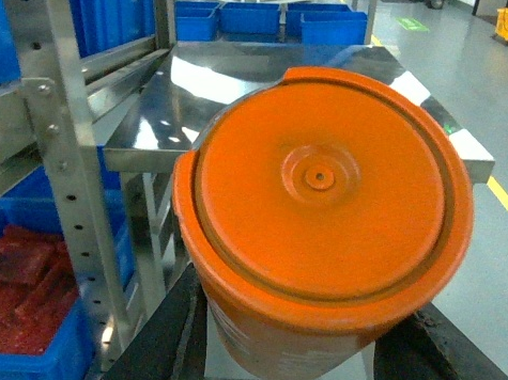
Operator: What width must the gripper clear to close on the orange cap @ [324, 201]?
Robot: 41mm
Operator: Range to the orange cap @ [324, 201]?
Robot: 64mm
